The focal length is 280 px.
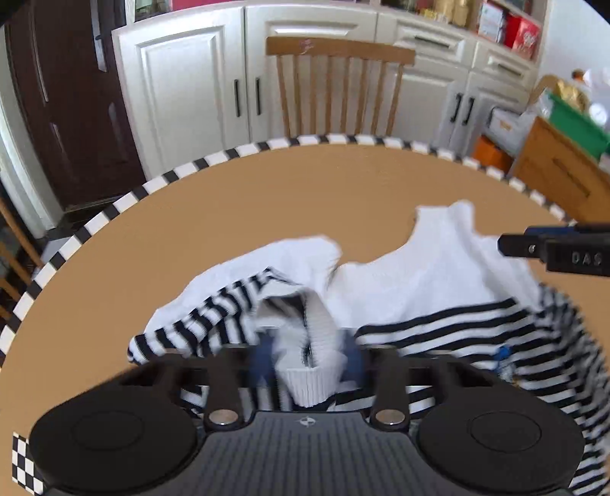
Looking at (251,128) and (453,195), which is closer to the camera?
(453,195)

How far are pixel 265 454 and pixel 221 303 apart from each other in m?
0.160

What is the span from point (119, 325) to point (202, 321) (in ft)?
0.257

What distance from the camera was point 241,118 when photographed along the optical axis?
34.71 inches

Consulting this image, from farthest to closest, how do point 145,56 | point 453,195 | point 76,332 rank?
point 145,56
point 453,195
point 76,332

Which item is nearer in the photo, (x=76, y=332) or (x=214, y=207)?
(x=76, y=332)

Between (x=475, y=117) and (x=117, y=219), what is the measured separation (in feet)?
4.257

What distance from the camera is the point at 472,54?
0.734 meters

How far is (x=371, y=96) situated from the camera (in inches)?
31.69

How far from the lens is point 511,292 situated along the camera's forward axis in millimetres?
218

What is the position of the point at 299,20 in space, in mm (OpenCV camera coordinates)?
(-23, -756, 645)

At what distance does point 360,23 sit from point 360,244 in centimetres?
87.3

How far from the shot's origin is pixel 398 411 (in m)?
0.060

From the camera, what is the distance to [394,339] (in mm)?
195

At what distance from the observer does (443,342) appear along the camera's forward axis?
19.5 centimetres

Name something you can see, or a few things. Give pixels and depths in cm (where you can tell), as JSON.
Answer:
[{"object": "round brown table", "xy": [266, 198], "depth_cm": 29.2}, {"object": "wooden chair", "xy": [346, 49], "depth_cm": 66.9}, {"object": "sweater", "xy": [313, 381]}]

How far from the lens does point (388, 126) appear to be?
2.783ft

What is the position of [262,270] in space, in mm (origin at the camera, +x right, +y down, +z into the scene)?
(-35, 6, 220)
